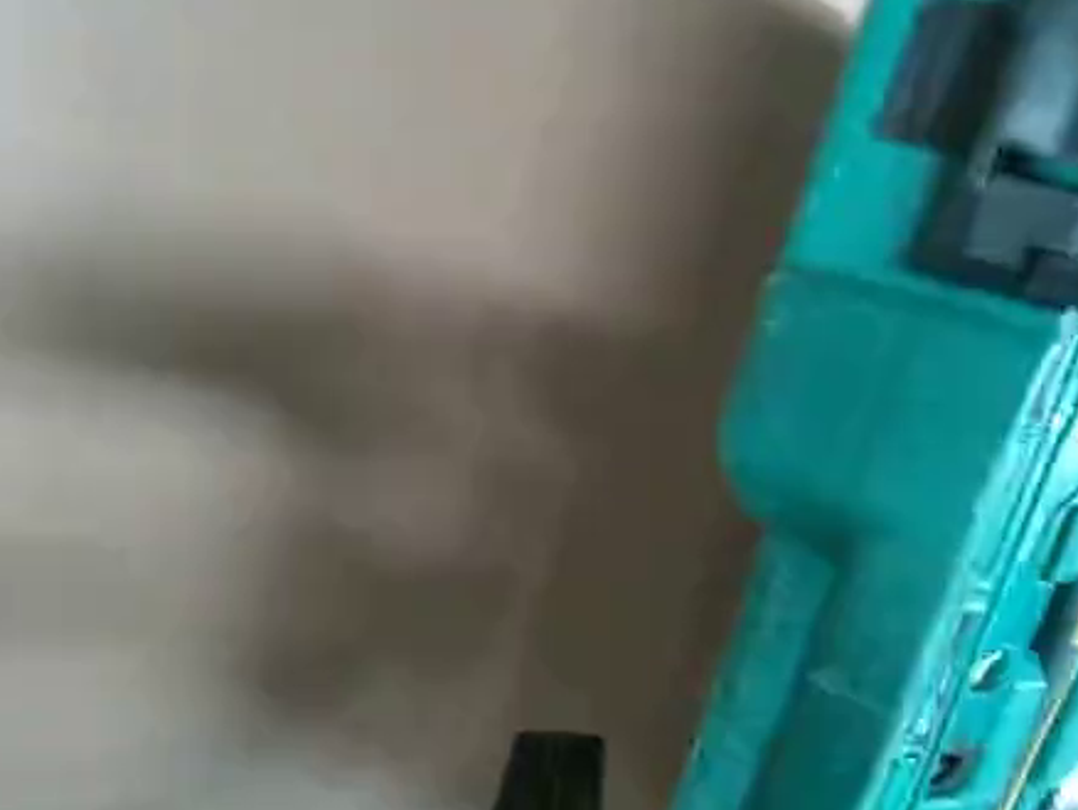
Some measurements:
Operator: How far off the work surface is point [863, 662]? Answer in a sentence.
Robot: Relative to the work surface, the height of point [863, 662] is 0.113 meters.
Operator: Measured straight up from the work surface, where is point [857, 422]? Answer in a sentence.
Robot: Relative to the work surface, the height of point [857, 422] is 0.101 meters.
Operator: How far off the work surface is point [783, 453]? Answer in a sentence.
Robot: Relative to the work surface, the height of point [783, 453] is 0.089 meters.
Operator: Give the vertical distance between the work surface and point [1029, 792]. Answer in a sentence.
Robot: Point [1029, 792] is 0.035 meters above the work surface.
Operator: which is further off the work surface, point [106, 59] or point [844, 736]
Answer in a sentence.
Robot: The one that's higher is point [844, 736].
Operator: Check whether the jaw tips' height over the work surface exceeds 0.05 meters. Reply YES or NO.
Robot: YES
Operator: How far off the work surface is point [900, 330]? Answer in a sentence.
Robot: Measured up from the work surface, point [900, 330] is at 0.103 meters.
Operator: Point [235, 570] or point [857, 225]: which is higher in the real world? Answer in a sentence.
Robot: The one that's higher is point [857, 225].
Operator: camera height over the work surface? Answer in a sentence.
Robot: The camera is 0.208 meters above the work surface.
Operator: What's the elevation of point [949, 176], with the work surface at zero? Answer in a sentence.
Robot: Relative to the work surface, the height of point [949, 176] is 0.103 meters.
